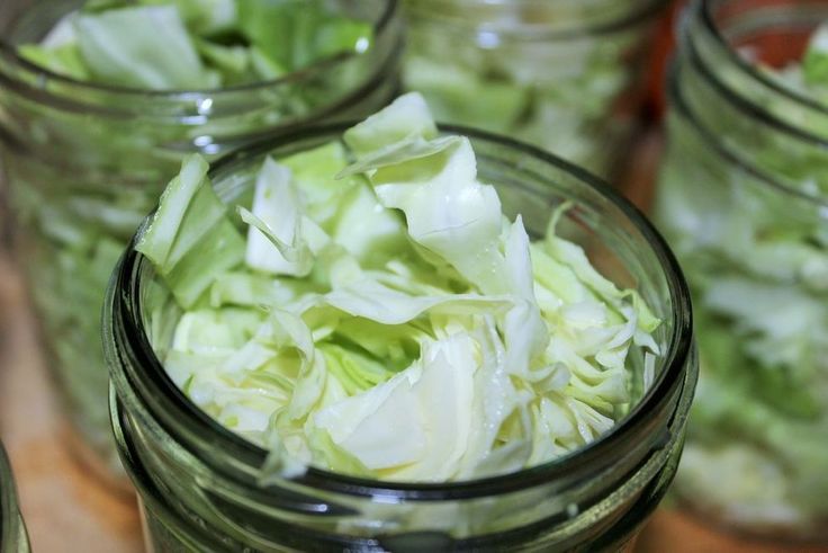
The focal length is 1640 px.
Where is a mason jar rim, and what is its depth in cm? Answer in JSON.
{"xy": [423, 491], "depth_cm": 21.1}
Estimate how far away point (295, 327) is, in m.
0.241
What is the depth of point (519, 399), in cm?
22.8
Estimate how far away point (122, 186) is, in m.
0.307
